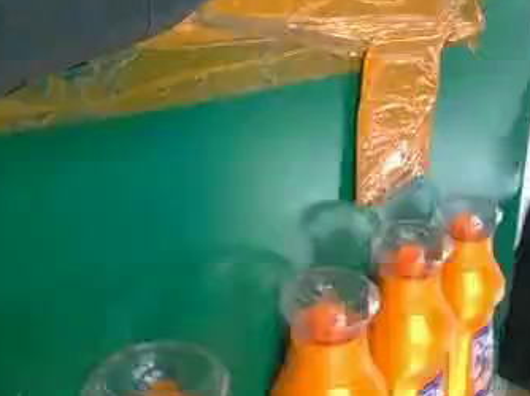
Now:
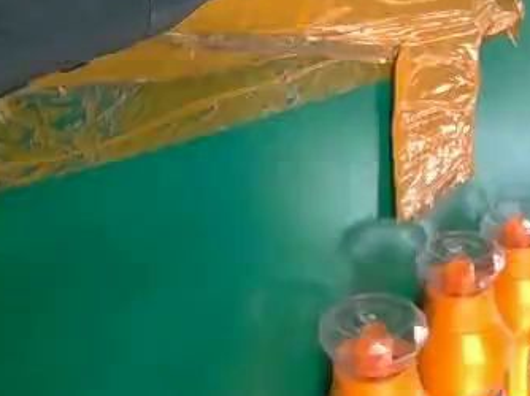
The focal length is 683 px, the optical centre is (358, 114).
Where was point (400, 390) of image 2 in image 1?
[351, 356]
